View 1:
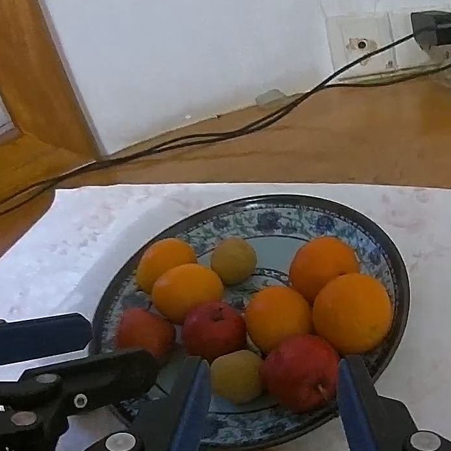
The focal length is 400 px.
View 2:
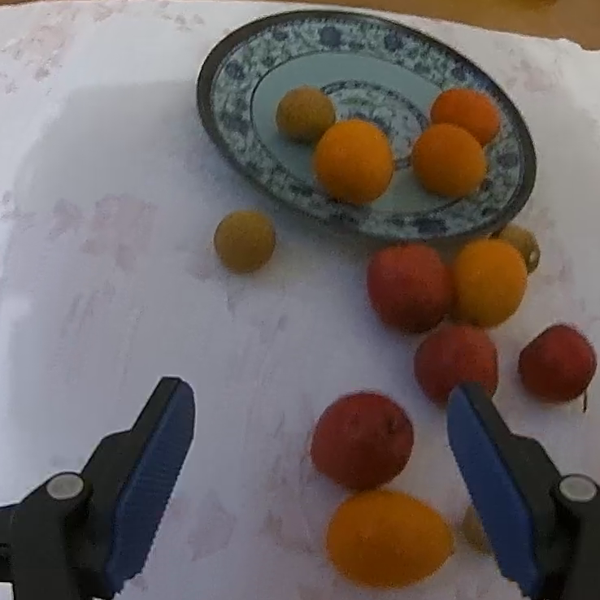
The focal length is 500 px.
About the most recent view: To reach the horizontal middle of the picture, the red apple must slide left.
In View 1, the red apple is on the right.
